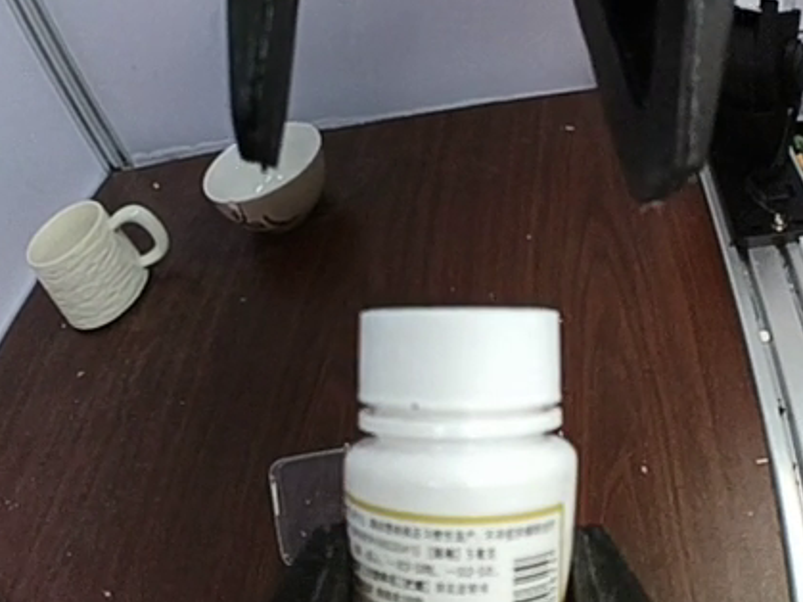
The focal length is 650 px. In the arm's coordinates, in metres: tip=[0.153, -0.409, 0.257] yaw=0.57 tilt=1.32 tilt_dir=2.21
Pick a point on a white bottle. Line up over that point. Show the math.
White bottle: pixel (462, 468)
Where the gripper would land: (459, 559)
Gap right in the picture ≈ 0.008 m
Gap up in the picture ≈ 0.000 m
Picture right, in the arm's axes = (cos(yaw), sin(yaw)) = (cos(0.57), sin(0.57)) = (0.842, 0.540)
Picture up, in the arm's axes = (-sin(yaw), cos(yaw)) = (-0.540, 0.842)
Move = gap right × picture right + gap up × picture up = 0.008 × (0.842, 0.540) + 0.000 × (-0.540, 0.842) = (0.007, 0.004) m
New position = tip + move = (0.153, -0.409) + (0.007, 0.004) = (0.160, -0.405) m
Length of the move = √(0.007² + 0.004²) = 0.008 m
Lined up before the move (within 0.02 m)? 0.008 < 0.02, so yes
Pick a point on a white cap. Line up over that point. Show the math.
White cap: pixel (445, 359)
Where the gripper would land: (459, 559)
Gap right in the picture ≈ 0.007 m (measured parallel to the ground, though from here the point appears left of the landing spot)
Gap up in the picture ≈ 0.011 m
Picture right, in the arm's axes = (cos(yaw), sin(yaw)) = (cos(0.57), sin(0.57)) = (0.842, 0.540)
Picture up, in the arm's axes = (-sin(yaw), cos(yaw)) = (-0.540, 0.842)
Move = gap right × picture right + gap up × picture up = 0.007 × (0.842, 0.540) + 0.011 × (-0.540, 0.842) = (0.000, 0.013) m
New position = tip + move = (0.153, -0.409) + (0.000, 0.013) = (0.153, -0.396) m
Length of the move = √(0.000² + 0.013²) = 0.013 m
Lined up before the move (within 0.02 m)? 0.013 < 0.02, so yes
